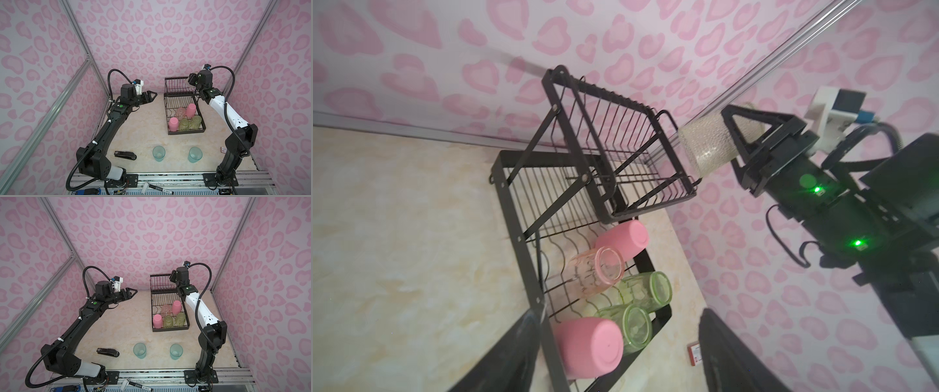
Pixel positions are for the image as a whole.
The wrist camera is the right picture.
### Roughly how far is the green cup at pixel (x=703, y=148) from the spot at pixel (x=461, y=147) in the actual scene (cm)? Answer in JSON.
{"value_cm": 43.5}

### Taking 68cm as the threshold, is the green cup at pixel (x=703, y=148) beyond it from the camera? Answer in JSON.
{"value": false}

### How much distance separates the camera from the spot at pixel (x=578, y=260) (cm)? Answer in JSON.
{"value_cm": 40.6}

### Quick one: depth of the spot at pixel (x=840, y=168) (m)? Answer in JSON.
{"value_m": 0.242}

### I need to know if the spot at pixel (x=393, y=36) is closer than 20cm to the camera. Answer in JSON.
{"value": false}

